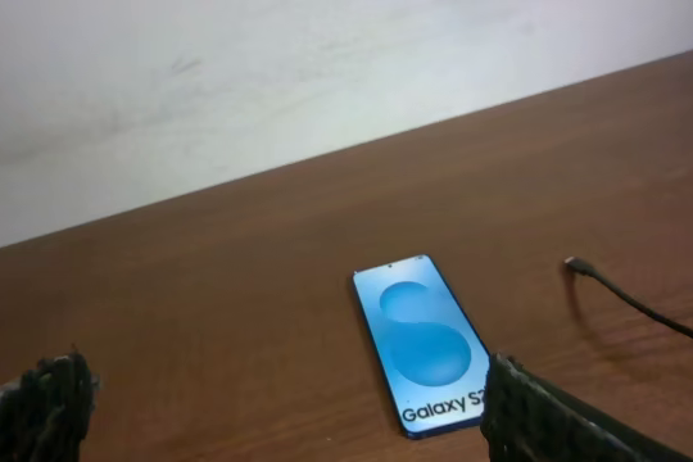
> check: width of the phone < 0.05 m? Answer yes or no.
No
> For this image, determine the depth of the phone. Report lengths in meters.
0.304 m
